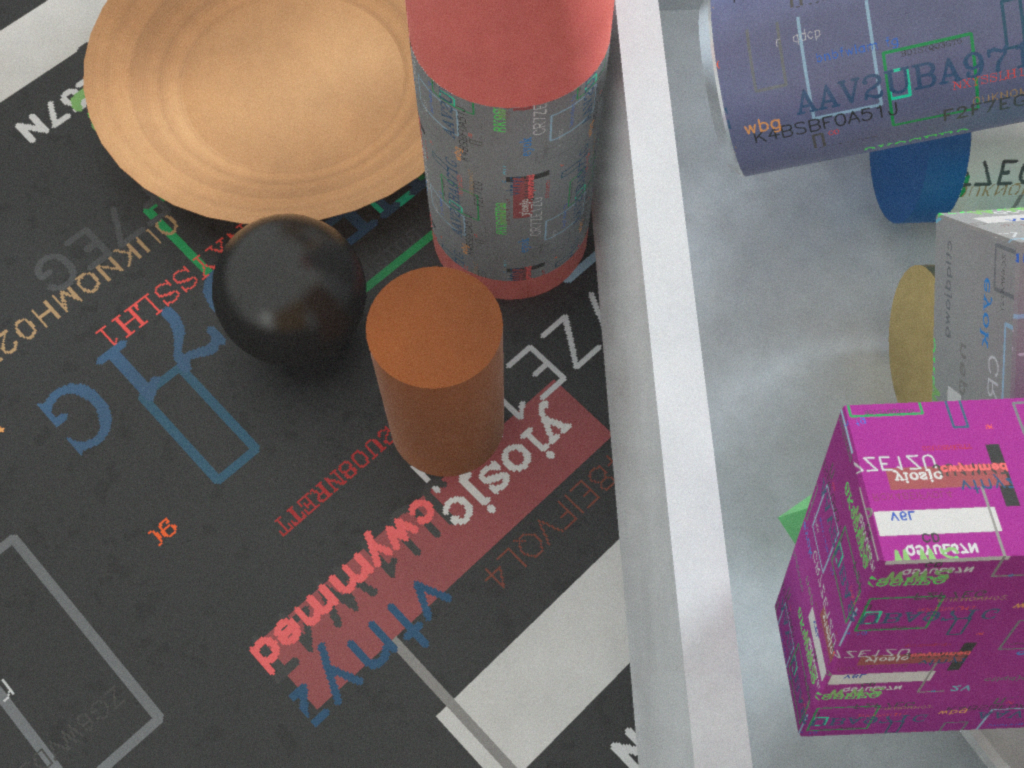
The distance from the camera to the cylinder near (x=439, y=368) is 0.36 m.
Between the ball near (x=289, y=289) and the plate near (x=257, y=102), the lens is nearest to the ball.
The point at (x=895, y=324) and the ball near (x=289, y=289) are 0.23 m apart.
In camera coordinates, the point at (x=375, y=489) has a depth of 0.43 m.
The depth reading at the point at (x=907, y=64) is 0.36 m.
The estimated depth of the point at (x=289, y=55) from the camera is 0.50 m.
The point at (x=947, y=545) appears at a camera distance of 0.23 m.
